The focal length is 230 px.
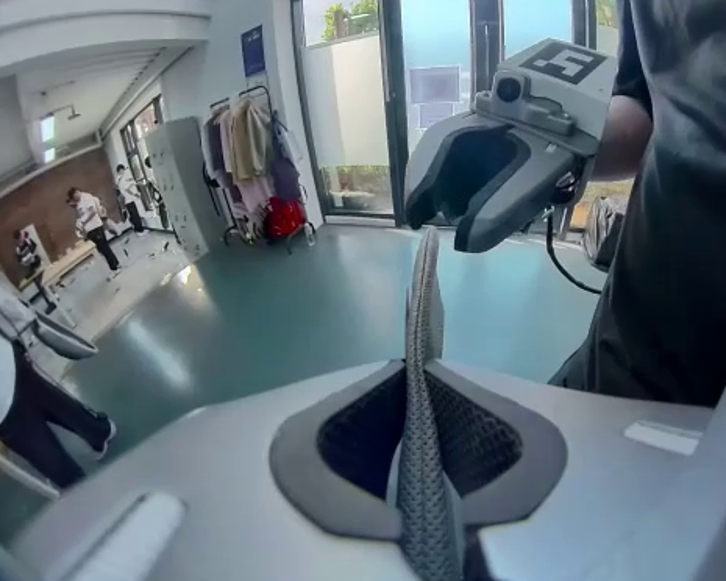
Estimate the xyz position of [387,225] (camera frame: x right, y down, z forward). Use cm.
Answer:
(22.2, -59.8, 211.8)

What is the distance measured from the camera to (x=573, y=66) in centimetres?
7.4

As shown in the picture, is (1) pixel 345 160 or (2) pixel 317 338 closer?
(2) pixel 317 338

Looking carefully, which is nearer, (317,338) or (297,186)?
(317,338)

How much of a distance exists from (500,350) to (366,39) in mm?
2322

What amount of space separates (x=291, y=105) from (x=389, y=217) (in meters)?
1.32

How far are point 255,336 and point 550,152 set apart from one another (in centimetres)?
161.9

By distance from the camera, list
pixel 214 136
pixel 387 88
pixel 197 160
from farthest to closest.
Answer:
pixel 197 160, pixel 214 136, pixel 387 88

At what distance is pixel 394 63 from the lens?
1.23m

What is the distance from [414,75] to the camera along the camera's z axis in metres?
1.25

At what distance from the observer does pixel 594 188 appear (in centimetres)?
115.5

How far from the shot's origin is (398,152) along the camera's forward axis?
167.3cm

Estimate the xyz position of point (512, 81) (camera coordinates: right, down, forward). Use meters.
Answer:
(0.097, -0.140, 0.100)

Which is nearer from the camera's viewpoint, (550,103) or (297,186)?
(550,103)

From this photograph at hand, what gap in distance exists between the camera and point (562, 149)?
96mm

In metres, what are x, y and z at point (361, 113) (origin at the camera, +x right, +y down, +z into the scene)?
(-0.068, -1.428, 1.604)

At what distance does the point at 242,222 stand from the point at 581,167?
2.35 meters

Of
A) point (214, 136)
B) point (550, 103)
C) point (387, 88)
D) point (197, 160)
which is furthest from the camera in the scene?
point (197, 160)

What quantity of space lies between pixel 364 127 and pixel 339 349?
5.574 feet

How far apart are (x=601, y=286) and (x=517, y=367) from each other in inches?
35.54

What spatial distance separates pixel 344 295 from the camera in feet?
5.19

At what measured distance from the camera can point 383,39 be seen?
111.5 centimetres

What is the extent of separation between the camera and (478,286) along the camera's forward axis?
1387mm
